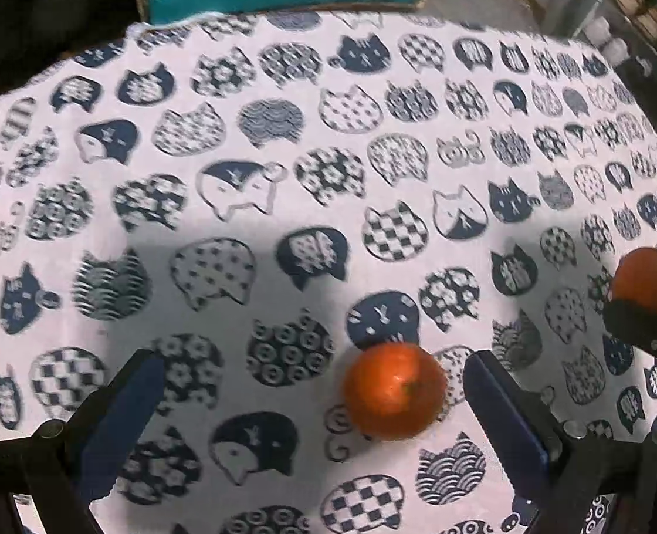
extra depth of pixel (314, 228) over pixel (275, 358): 1.0 inches
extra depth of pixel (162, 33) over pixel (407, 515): 1.8 inches
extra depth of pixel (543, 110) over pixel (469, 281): 2.4 inches
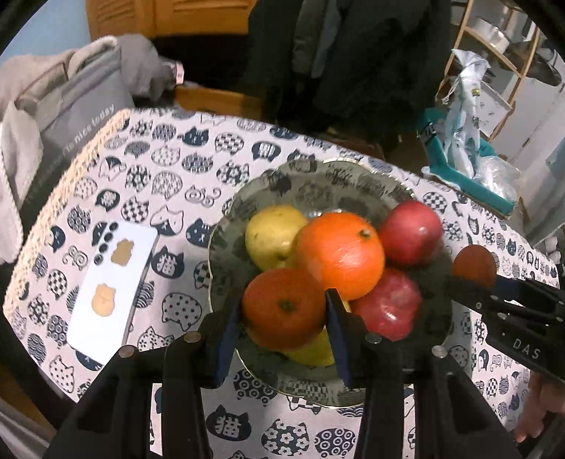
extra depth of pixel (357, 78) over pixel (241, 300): 11.0 inches
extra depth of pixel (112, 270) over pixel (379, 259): 2.0 inches
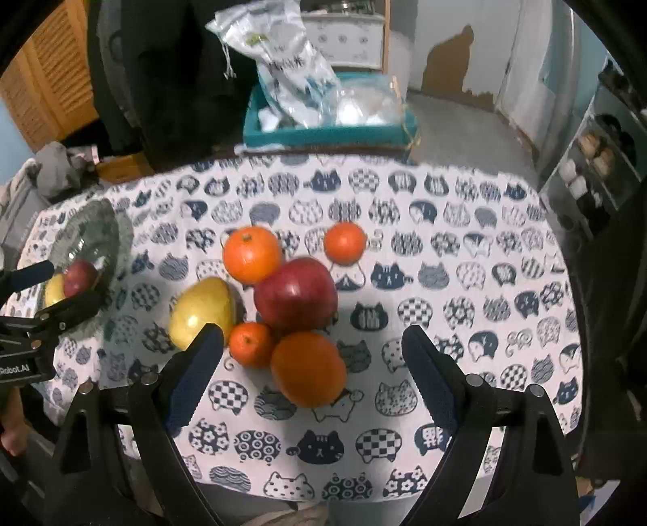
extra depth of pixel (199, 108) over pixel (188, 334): 13.3 inches
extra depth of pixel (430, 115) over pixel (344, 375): 36.1 inches
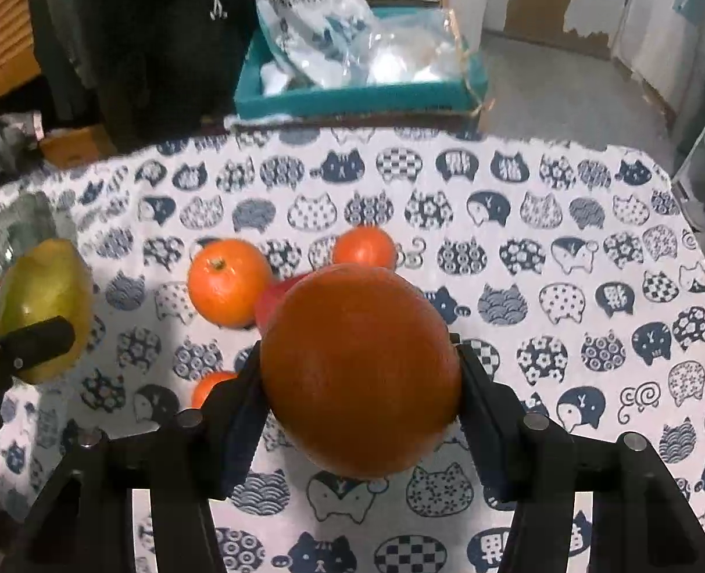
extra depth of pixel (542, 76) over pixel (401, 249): 30.2 inches
